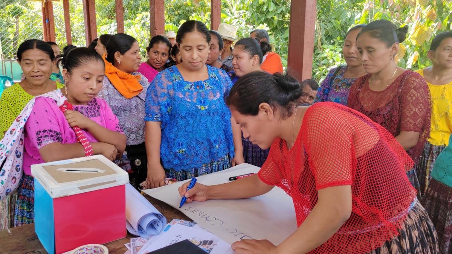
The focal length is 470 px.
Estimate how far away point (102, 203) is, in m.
1.519
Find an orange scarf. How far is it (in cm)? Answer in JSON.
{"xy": [122, 81], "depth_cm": 296.6}
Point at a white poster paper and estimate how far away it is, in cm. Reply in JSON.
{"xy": [237, 212], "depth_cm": 177.9}
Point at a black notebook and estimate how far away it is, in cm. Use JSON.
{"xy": [180, 248], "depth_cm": 144.4}
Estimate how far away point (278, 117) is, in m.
1.625
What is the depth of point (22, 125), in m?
1.921
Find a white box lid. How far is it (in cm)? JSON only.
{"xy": [77, 179], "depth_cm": 148.8}
